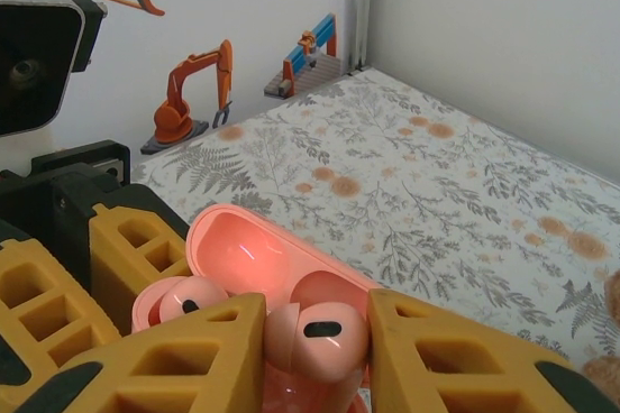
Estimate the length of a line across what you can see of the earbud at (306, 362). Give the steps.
Real size: about 1.9 cm
Endpoints: (270, 362), (366, 362)
Size in pixels = 366 - 270 = 96 px
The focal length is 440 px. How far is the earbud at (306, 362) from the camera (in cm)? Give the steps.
Depth = focal length * real size / size in pixels = 440 * 1.9 / 96 = 8.7 cm
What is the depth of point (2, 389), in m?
0.086
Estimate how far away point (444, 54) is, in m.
0.807
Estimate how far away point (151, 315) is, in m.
0.100
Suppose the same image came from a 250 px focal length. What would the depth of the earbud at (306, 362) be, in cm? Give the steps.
Depth = focal length * real size / size in pixels = 250 * 1.9 / 96 = 4.9 cm
